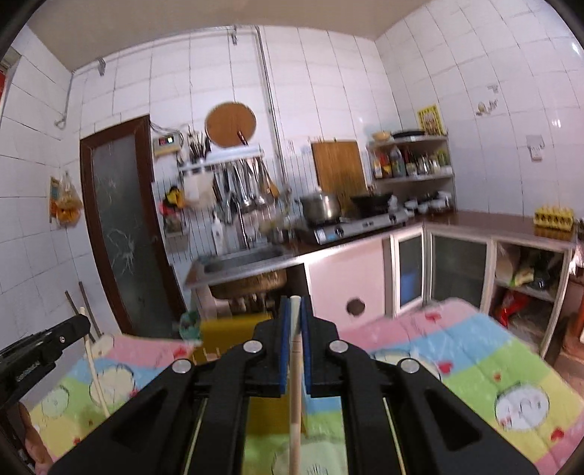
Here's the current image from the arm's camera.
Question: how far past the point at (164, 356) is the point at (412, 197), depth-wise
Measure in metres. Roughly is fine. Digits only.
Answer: 1.6

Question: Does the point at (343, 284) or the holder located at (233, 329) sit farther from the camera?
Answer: point at (343, 284)

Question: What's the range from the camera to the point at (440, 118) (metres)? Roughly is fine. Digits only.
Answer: 1.5

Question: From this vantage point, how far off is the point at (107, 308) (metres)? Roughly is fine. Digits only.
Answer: 1.3

